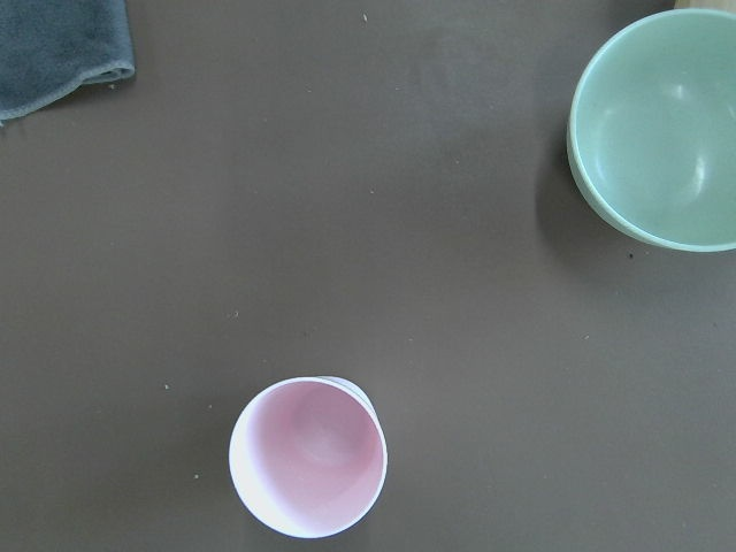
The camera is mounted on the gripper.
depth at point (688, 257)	333 mm
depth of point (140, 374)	349 mm
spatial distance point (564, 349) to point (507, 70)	184 mm
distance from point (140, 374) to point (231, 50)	226 mm
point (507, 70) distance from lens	350 mm
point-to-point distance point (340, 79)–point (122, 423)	269 mm
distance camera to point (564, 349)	333 mm
